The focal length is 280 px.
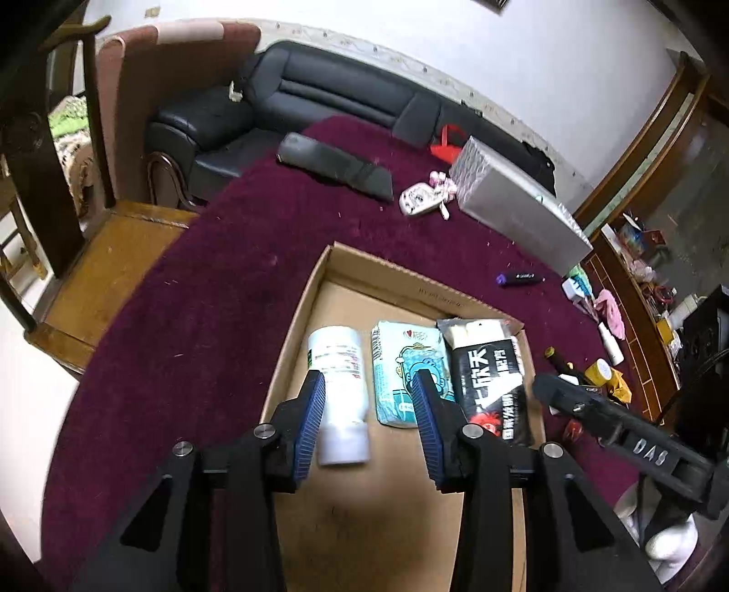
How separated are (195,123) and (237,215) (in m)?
0.925

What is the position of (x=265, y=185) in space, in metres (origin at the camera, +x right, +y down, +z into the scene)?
(-0.104, -0.128, 0.258)

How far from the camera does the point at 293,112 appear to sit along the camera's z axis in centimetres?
101.0

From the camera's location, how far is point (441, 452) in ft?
0.242

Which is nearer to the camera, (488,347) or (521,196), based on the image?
(488,347)

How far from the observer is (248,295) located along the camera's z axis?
0.182 m

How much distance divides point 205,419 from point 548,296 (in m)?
0.495

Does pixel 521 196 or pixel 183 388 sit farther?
pixel 521 196

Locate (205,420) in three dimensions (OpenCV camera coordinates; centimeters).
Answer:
(-8.7, 6.1, 12.6)

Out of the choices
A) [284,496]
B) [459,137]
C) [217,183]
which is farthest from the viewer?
[459,137]

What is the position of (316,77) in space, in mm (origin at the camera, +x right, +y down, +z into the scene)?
(-229, -1079, 962)

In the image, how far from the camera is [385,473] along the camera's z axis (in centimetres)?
15.2

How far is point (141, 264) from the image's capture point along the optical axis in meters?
0.420

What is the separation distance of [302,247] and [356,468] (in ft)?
0.579

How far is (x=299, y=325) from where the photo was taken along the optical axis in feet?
0.540

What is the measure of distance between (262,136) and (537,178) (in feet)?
4.807

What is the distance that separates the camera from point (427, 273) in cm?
28.9

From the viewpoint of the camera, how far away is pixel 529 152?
1213 millimetres

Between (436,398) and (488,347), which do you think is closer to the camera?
(436,398)

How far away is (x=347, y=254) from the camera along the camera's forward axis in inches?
7.94

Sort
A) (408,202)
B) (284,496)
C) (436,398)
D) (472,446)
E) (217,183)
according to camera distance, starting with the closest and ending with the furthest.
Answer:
(472,446) → (436,398) → (284,496) → (408,202) → (217,183)

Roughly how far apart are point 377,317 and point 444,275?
0.119 meters

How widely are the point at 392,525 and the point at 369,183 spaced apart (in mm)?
352
